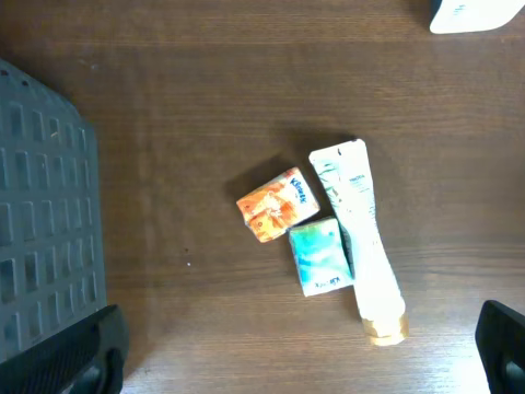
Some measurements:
Looking at this picture, how long is the orange pack?
A) 48 millimetres B) 76 millimetres
Answer: B
gripper aperture needed for the orange pack?
A) 51 millimetres B) 145 millimetres C) 86 millimetres
Answer: A
How far back from the lens is the orange pack?
A) 813 millimetres B) 373 millimetres C) 78 millimetres D) 171 millimetres
Answer: B
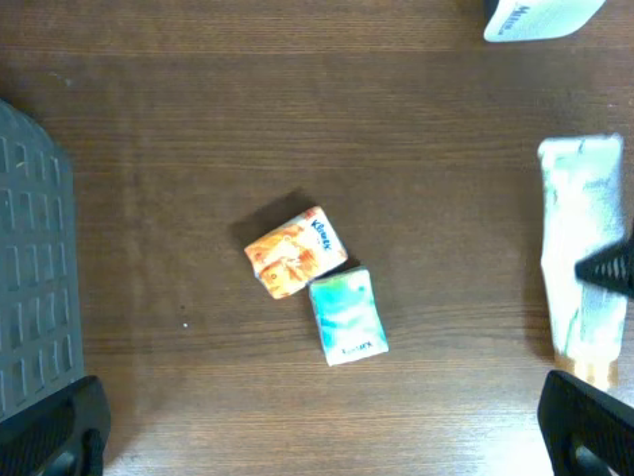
How far back from the lens is the orange pack?
A) 373 millimetres B) 785 millimetres C) 541 millimetres
Answer: A
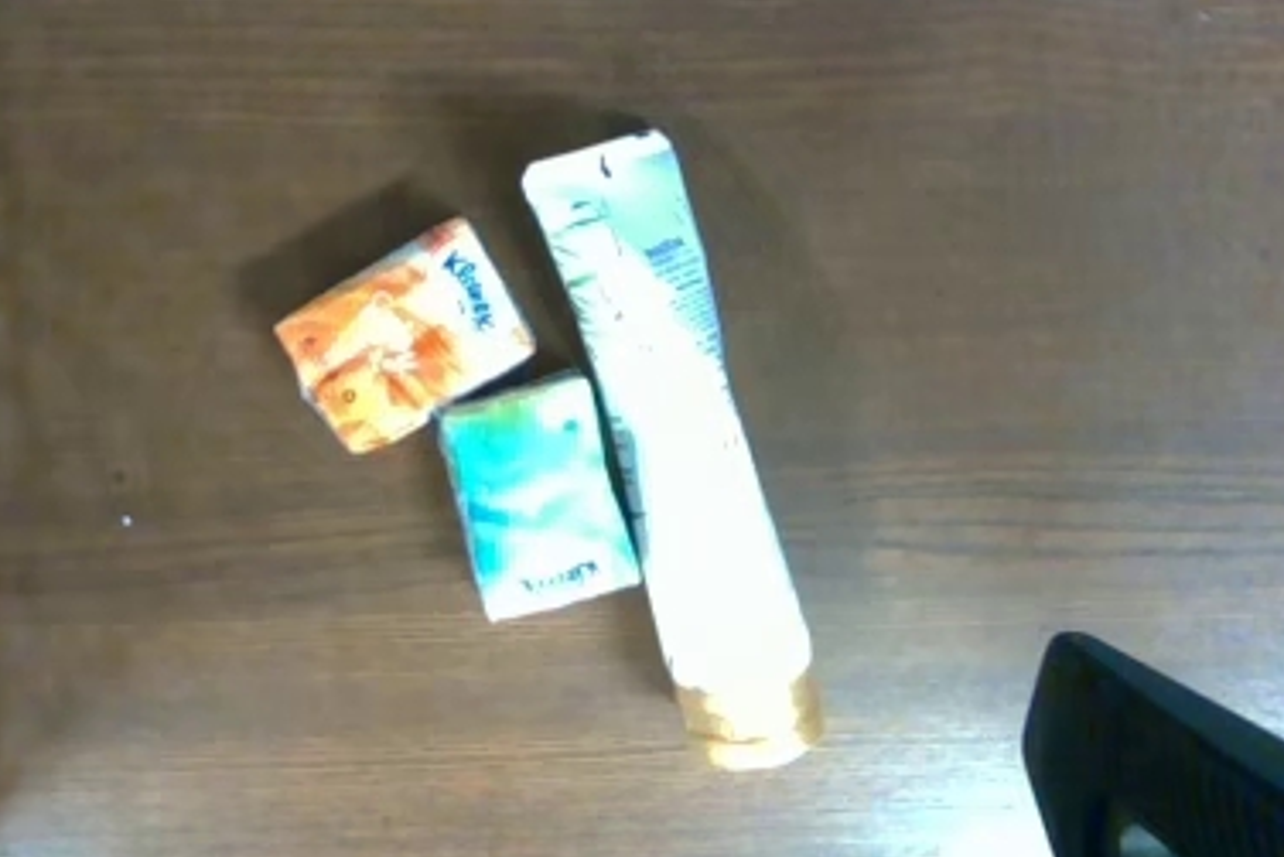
How far back from the lens is the orange pack?
A) 373 millimetres B) 1431 millimetres C) 731 millimetres
Answer: A
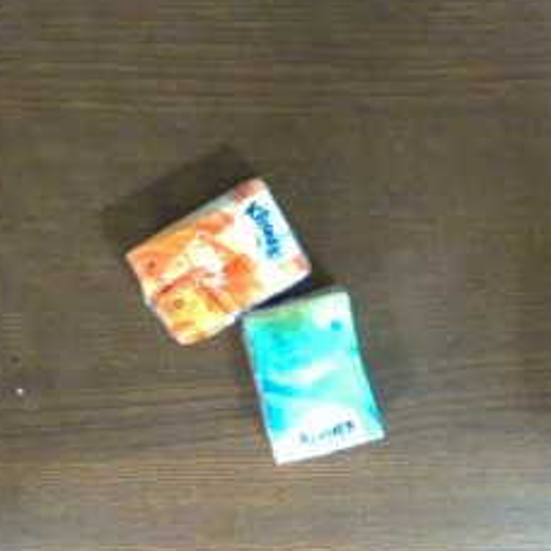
How far back from the lens is the orange pack?
A) 825 millimetres B) 375 millimetres
Answer: B
